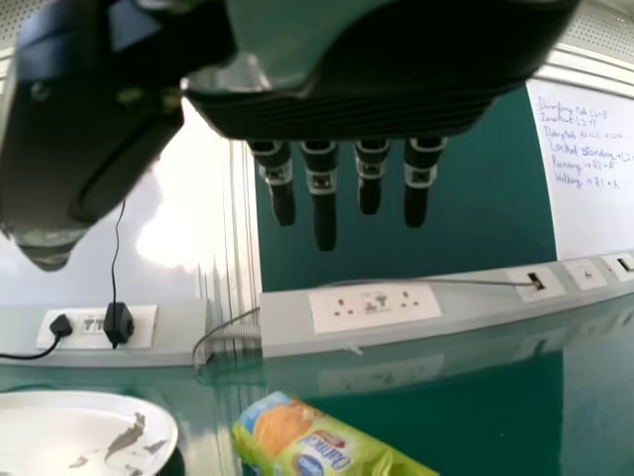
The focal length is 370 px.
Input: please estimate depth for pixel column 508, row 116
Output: 30 inches
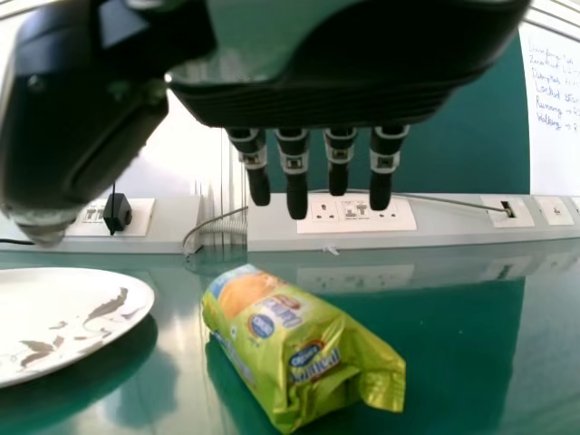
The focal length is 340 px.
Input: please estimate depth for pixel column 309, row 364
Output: 5 inches
